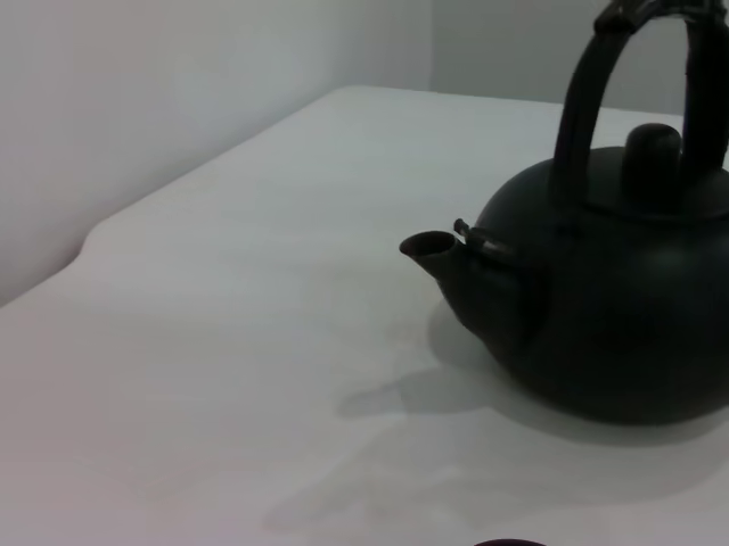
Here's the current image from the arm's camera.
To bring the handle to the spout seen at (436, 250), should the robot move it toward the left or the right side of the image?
left

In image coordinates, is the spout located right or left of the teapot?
left

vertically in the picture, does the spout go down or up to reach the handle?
up

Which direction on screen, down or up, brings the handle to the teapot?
down

